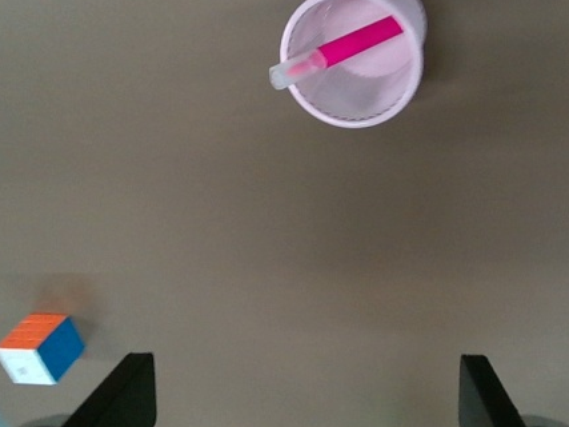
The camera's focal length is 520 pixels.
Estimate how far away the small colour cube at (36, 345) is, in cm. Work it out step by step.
Physical size: about 8.5 cm
Endpoints: (17, 324), (64, 374)
Size in the image = sqrt((64 - 17)^2 + (374 - 324)^2) = 69 px
Depth = focal length * physical size / size in the image = 520 * 8.5 / 69 = 64.1 cm
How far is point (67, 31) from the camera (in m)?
0.456
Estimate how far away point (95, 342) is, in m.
0.668
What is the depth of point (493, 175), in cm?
44.2
